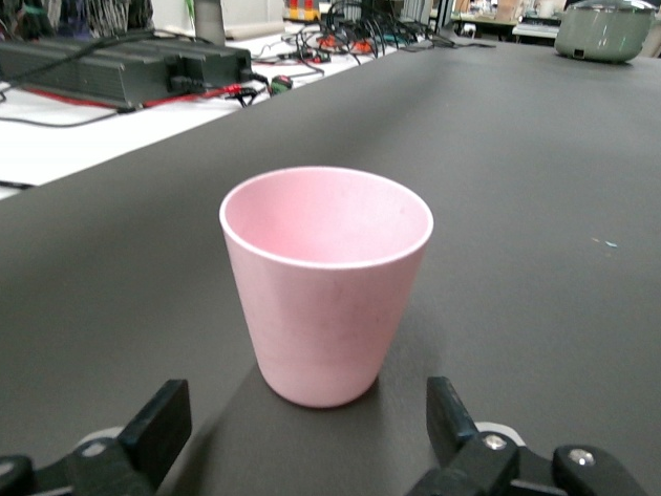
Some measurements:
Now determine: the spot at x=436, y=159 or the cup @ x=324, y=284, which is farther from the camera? The spot at x=436, y=159.
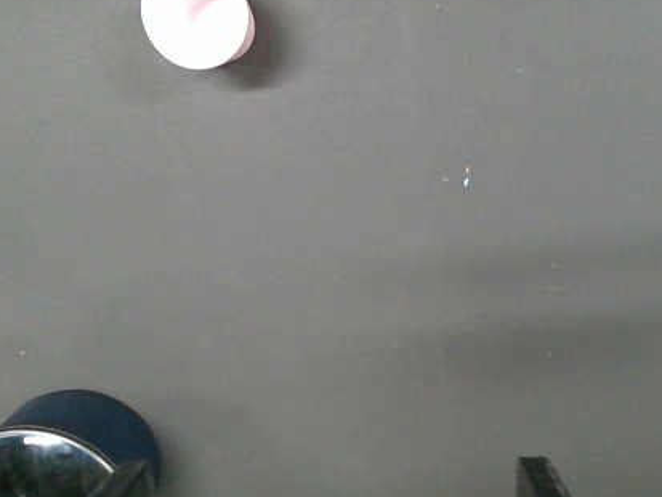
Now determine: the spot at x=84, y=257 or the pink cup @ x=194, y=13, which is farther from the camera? The spot at x=84, y=257.
